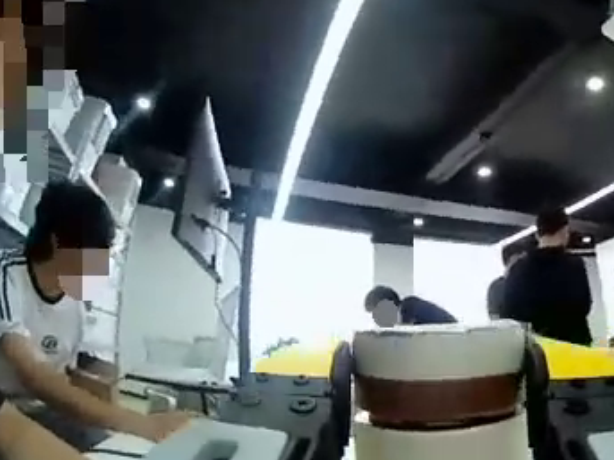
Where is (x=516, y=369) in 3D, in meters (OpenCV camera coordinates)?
(0.058, 0.044, 0.095)

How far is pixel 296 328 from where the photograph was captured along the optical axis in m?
4.417

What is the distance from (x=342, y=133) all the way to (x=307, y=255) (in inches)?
75.40

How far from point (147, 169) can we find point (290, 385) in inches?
187.55

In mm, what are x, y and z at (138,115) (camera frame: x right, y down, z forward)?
(-1815, -1054, 3521)

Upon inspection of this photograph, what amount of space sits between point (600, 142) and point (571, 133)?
0.410 meters

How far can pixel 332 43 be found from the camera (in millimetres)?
1922

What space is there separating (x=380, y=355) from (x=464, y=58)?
8.995 ft

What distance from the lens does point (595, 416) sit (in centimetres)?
5.7

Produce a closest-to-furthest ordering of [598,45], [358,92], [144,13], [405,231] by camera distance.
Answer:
[598,45], [144,13], [358,92], [405,231]

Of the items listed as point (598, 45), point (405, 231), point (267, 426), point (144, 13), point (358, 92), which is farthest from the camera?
point (405, 231)

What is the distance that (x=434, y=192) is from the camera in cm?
419.2

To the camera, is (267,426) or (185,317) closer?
(267,426)

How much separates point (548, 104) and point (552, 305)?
1.910 metres

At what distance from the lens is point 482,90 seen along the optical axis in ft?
8.377

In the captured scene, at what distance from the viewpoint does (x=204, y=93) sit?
310.5 cm

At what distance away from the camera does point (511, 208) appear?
14.262 ft

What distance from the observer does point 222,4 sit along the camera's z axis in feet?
7.254

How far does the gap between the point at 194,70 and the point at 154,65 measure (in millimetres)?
385

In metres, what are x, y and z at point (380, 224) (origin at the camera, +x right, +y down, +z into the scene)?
(0.992, -0.073, 5.055)

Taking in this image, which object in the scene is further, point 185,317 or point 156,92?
point 185,317

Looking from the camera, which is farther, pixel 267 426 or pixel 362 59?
pixel 362 59

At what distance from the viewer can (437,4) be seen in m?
1.938
